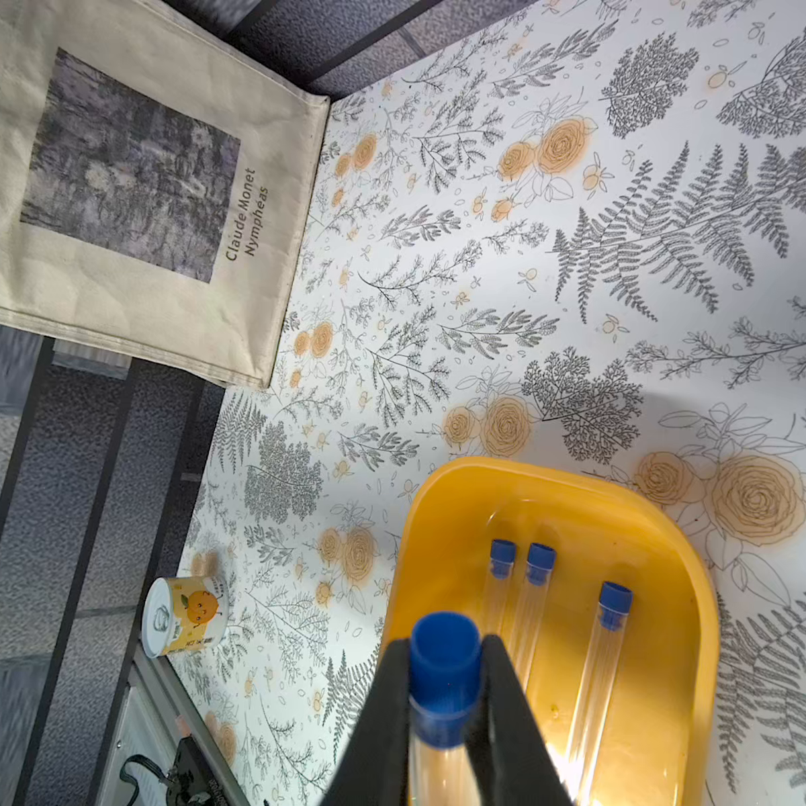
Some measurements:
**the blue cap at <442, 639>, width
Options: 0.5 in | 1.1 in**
0.5 in

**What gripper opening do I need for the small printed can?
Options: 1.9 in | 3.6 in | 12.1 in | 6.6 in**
3.6 in

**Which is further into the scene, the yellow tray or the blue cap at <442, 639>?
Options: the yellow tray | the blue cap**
the yellow tray

